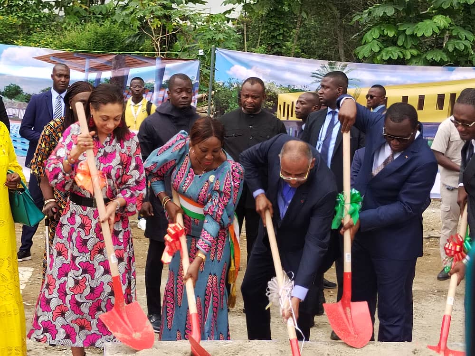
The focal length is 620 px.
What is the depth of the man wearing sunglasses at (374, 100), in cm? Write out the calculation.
Edge pixels: (376, 84), (376, 112)
True size ≈ 34.7 cm
Size in pixels = 112 − 84 = 28 px
Distance from the camera = focal length × true size ÷ size in pixels = 620 × 34.7 ÷ 28 = 768.4 cm
